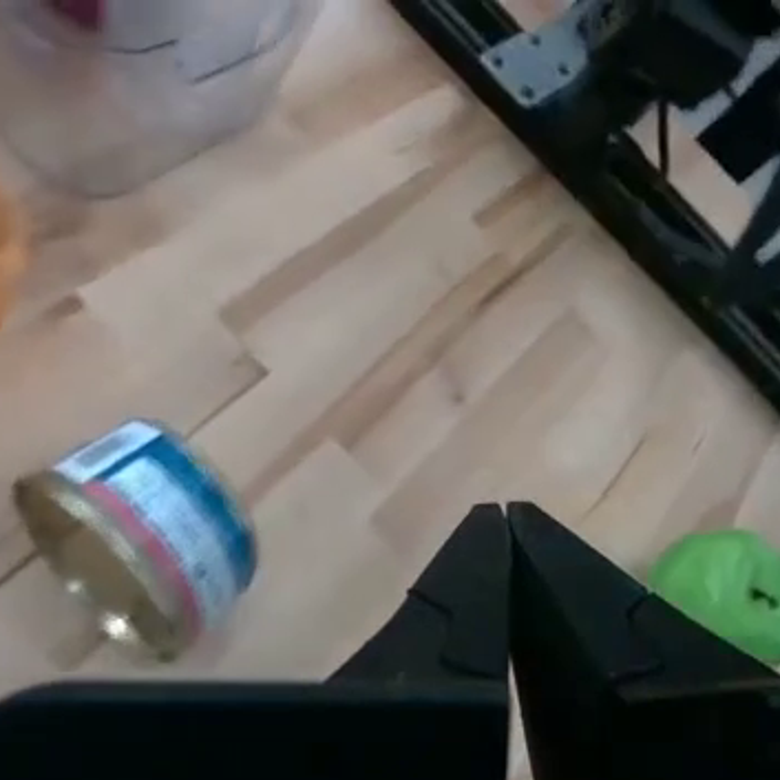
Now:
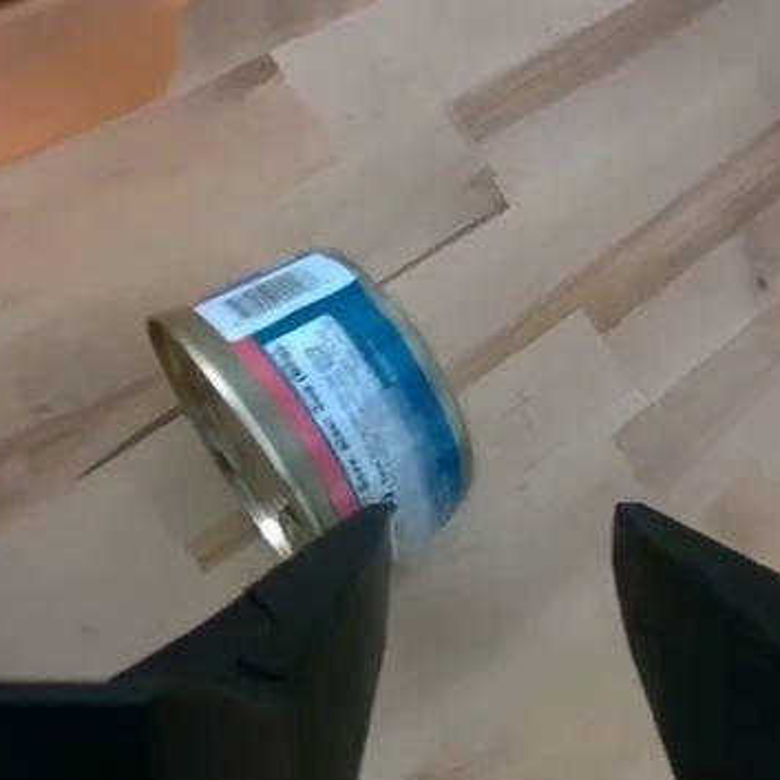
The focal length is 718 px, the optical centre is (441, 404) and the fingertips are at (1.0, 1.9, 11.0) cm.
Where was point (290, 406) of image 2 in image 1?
[128, 517]
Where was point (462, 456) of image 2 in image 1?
[252, 548]
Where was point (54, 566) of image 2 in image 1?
out of view
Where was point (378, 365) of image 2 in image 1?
[182, 483]
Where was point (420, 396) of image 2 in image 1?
[214, 503]
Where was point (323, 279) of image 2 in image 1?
[140, 436]
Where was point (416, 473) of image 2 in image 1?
[216, 549]
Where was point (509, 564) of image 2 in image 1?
[304, 624]
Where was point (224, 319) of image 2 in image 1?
[75, 470]
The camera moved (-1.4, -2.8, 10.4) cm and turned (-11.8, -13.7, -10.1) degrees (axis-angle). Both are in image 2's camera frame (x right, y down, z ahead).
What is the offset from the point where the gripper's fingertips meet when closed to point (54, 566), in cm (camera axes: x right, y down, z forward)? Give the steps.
Same point in image 1: out of view, so can't triangulate
Depth by eye ≈ 20.2 cm
Right of the camera = (x − centre x) × depth / focal length = (54 − 441) × 20.2 / 718 = -10.9 cm
Down from the camera = (y − centre y) × depth / focal length = (566 − 404) × 20.2 / 718 = 4.6 cm
From the fingertips = (right, down, depth) − fingertips = (-10.9, 4.6, 20.2) − (1.0, 1.9, 11.0) = (-11.9, 2.7, 9.2) cm
Would the fingertips close on that exact spot? no
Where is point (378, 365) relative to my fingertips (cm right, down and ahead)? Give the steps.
Same point in image 1: (182, 483)
Lens distortion: small
Corrected for the turn = (182, 483) rotated by (11.8, 13.7, 10.1) degrees = (366, 305)
Parallax in y = 305 − 365 = -60 px
Pixels from centre = 305 − 404 = -99 px
Depth = (focal length × move down − pixels from centre × move ahead) / parallax = (718 × (-2.8) − (-99) × 10.4) / (-60) = (-2010.4 − (-1029.6)) / (-60) = -980.8 / (-60) = 16.3 cm
Right of the camera = (x − centre x) × depth / focal length = (378 − 441) × 16.3 / 718 = -1.4 cm
Down from the camera = (y − centre y) × depth / focal length = (365 − 404) × 16.3 / 718 = -0.9 cm
From the fingertips = (right, down, depth) − fingertips = (-1.4, -0.9, 16.3) − (1.0, 1.9, 11.0) = (-2.4, -2.8, 5.3) cm
Would the fingertips close on that exact spot? no
